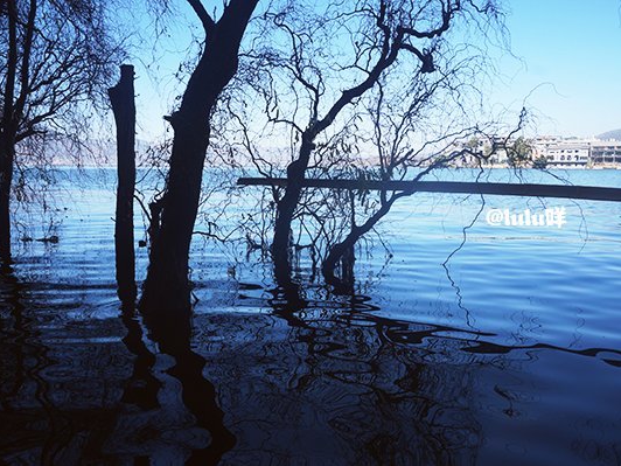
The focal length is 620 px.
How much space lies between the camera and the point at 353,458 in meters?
3.69

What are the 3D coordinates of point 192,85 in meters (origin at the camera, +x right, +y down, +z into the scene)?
(-1.33, -1.66, 7.00)

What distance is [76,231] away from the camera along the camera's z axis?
18859 mm

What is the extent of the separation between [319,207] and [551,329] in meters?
5.77

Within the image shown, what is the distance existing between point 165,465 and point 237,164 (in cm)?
916

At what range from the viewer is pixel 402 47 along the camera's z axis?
10383 mm

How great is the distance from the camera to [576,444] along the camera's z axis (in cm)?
389

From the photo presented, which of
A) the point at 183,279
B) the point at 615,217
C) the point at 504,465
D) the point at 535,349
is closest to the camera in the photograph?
the point at 504,465

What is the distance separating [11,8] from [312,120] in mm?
5300

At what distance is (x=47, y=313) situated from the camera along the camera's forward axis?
24.8 feet

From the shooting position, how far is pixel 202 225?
72.9ft

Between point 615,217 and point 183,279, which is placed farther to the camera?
point 615,217

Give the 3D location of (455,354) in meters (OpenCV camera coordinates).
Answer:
(1.40, 1.17, 6.00)

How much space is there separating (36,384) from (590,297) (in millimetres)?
7542

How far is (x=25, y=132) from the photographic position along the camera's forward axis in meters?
13.1

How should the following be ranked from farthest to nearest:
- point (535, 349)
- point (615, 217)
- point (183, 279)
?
point (615, 217)
point (183, 279)
point (535, 349)

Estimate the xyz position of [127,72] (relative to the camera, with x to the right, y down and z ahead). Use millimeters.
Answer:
(-2532, -2216, 8617)

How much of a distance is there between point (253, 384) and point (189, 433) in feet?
3.57

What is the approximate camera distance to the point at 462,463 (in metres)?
3.65

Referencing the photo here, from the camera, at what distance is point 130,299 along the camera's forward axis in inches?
331

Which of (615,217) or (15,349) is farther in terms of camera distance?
(615,217)

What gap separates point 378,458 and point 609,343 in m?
3.89

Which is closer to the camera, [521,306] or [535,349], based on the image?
[535,349]
